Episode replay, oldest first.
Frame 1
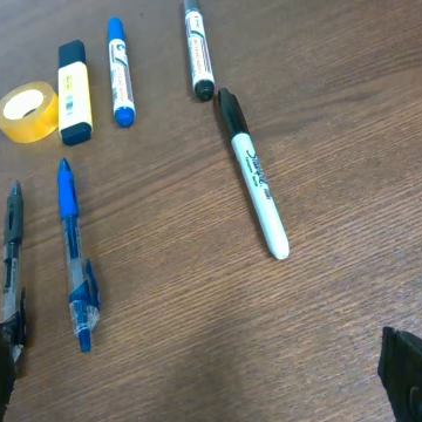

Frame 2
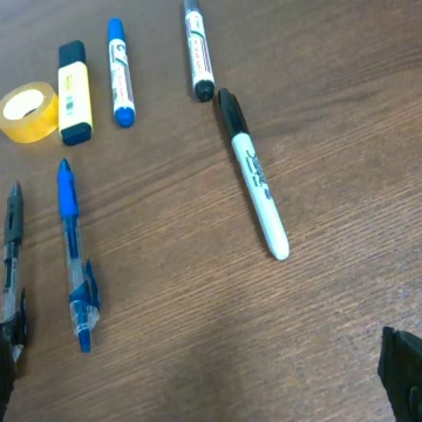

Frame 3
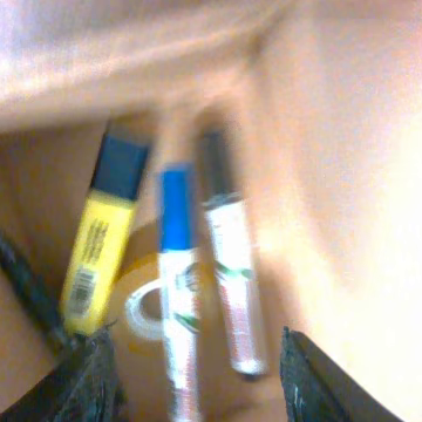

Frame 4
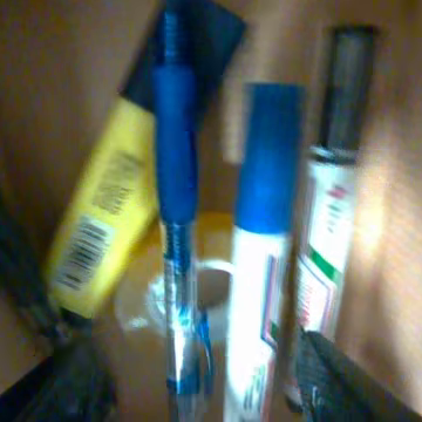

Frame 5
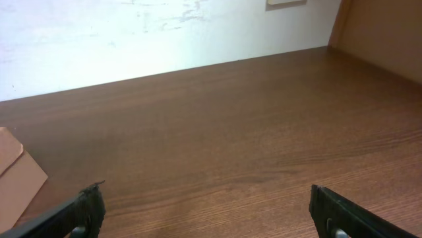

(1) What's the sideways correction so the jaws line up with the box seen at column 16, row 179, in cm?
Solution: 25 cm to the left
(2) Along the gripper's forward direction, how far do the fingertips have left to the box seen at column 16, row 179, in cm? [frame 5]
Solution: 14 cm
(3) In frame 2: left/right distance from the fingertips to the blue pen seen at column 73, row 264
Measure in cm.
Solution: 8 cm to the left
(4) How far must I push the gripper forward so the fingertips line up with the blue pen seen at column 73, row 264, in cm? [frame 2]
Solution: 12 cm
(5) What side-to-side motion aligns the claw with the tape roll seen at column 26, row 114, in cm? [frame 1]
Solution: 14 cm to the left
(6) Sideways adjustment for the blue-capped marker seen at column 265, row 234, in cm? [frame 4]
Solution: 2 cm to the right
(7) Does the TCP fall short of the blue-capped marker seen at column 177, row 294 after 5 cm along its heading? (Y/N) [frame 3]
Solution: Y
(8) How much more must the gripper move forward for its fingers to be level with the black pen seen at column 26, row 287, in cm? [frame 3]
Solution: 9 cm
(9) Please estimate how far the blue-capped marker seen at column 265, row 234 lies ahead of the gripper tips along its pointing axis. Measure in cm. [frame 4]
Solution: 2 cm
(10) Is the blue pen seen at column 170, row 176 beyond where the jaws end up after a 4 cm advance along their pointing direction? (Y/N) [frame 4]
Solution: N
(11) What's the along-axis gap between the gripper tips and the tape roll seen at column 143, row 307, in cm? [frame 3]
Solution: 10 cm
